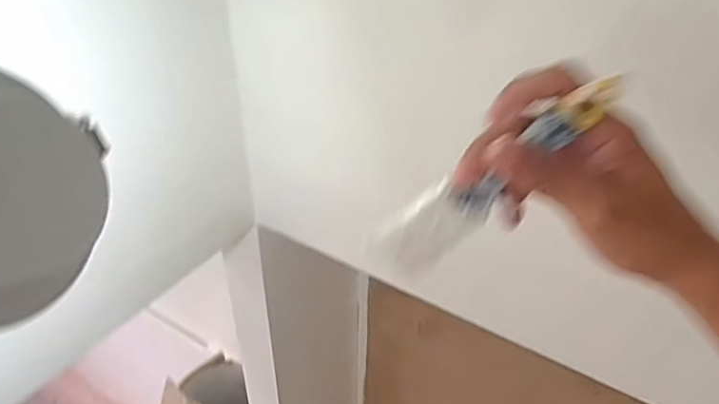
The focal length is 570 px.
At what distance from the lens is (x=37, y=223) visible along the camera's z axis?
0.237 m

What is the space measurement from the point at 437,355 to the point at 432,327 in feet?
0.347

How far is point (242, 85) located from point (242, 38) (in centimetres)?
7.1

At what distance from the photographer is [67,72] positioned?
0.632m

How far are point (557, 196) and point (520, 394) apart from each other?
121.5cm

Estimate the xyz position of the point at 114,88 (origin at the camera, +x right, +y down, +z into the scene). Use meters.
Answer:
(-0.297, -0.137, 0.695)

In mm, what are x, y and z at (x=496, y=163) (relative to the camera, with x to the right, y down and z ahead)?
(72, -20, 300)

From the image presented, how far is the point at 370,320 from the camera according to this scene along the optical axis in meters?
1.483

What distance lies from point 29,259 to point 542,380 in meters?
1.269

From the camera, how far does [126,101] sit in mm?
716

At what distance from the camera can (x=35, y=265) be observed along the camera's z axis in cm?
24.1

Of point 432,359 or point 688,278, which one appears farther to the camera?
point 432,359

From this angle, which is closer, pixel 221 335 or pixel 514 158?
pixel 514 158

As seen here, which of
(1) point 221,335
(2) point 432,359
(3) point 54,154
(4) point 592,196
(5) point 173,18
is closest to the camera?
(3) point 54,154

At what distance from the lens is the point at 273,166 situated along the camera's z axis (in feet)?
2.936

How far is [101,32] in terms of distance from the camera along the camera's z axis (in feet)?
2.148

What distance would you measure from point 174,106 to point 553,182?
23.89 inches

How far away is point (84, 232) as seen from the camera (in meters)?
0.264

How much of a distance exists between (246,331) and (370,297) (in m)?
0.339

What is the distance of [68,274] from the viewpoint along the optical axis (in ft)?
0.866

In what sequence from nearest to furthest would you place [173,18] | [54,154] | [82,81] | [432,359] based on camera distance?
[54,154] < [82,81] < [173,18] < [432,359]

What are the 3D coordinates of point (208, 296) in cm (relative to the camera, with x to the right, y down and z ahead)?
(-56.4, 35.2, 213.4)

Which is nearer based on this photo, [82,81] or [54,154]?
[54,154]
